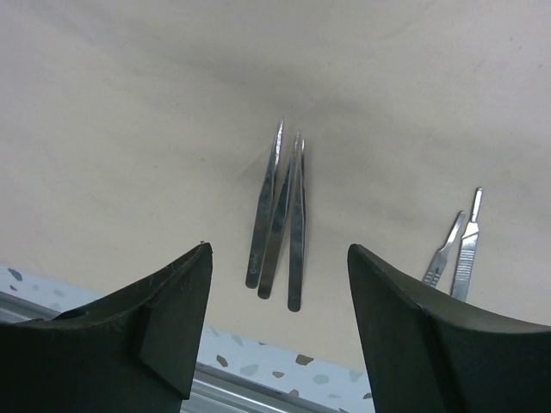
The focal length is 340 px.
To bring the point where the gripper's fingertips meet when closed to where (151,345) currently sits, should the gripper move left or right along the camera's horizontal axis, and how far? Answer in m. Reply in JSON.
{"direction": "left", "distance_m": 0.030}

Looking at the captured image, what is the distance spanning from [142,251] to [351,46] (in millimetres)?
214

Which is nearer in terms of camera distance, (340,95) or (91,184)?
(340,95)

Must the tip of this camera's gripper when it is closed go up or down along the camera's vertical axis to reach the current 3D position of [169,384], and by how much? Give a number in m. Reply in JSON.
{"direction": "down", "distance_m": 0.030}

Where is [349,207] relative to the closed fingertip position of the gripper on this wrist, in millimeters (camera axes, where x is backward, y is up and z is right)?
(-78, 21, 47)

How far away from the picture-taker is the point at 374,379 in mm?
107

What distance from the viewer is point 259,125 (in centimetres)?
21.8

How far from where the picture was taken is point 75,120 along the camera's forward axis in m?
0.242

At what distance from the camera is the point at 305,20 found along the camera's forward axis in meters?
0.192

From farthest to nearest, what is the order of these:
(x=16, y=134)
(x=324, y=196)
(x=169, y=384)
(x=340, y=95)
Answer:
(x=16, y=134)
(x=324, y=196)
(x=340, y=95)
(x=169, y=384)

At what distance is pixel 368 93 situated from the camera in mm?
200

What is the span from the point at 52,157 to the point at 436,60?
10.79 inches

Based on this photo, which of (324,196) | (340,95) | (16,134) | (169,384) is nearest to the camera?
(169,384)

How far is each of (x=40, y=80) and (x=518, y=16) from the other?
0.300m

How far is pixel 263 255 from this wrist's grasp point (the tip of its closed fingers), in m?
0.104

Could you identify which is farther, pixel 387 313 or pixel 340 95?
pixel 340 95

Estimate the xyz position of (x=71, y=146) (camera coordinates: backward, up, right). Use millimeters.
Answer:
(-250, 49, -158)

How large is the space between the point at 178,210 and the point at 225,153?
0.059 meters

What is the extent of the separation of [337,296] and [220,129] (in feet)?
0.481

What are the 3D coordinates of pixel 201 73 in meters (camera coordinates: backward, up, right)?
(-0.213, 0.088, -0.052)

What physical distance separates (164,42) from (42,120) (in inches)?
4.55

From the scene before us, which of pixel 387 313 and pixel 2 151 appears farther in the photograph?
pixel 2 151

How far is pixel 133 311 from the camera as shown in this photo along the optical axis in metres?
0.076

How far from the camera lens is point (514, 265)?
22.1 centimetres

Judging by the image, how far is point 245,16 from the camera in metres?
0.197

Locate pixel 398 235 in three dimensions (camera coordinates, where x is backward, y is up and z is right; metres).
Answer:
(-0.228, -0.016, 0.078)

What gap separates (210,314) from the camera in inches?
11.12
